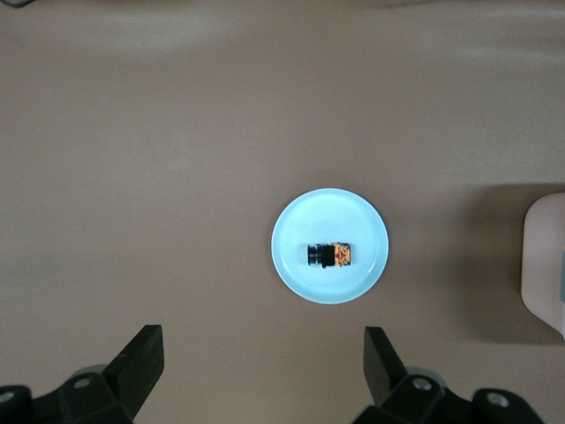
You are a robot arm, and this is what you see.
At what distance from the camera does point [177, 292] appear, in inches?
23.2 inches
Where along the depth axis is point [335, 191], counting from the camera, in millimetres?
541 millimetres
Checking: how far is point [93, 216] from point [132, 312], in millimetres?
180 millimetres
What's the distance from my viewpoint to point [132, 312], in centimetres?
59.9 centimetres
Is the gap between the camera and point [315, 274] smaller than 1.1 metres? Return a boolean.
true
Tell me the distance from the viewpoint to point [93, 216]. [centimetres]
59.1 centimetres
